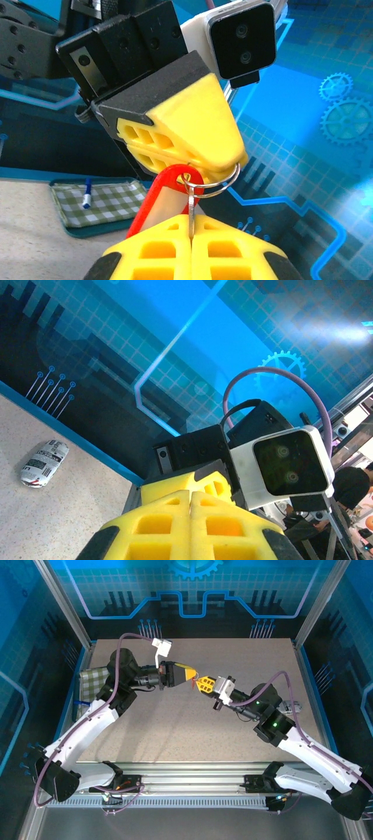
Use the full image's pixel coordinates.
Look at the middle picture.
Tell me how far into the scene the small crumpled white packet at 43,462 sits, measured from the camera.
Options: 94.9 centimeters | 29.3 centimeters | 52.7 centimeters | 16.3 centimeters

52.7 centimeters

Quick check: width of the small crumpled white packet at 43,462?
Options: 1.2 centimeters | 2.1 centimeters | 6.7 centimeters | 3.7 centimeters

6.7 centimeters

